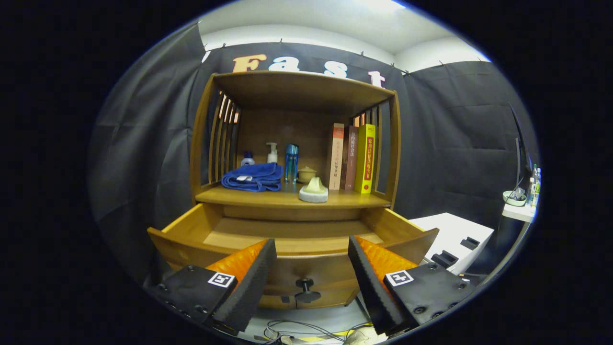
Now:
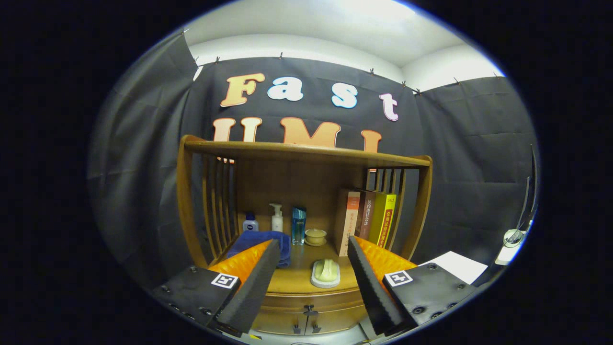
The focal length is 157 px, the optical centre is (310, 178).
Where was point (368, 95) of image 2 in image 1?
[358, 71]
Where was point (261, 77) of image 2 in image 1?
[263, 57]
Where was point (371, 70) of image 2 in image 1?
[362, 52]
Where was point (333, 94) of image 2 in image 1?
[325, 69]
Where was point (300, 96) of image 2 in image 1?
[297, 70]
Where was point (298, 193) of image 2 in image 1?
[292, 136]
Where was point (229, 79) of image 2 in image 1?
[235, 59]
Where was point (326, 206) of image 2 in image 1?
[318, 148]
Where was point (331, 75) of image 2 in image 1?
[324, 55]
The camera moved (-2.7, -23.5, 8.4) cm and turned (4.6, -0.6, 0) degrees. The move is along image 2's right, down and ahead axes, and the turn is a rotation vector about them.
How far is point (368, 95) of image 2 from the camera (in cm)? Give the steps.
Match in image 1: (358, 71)
Lens distortion: too large to triangulate
Depth by eye: about 98.9 cm
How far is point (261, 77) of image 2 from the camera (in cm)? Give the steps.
Match in image 1: (263, 57)
Lens distortion: too large to triangulate
Depth by eye: about 84.8 cm
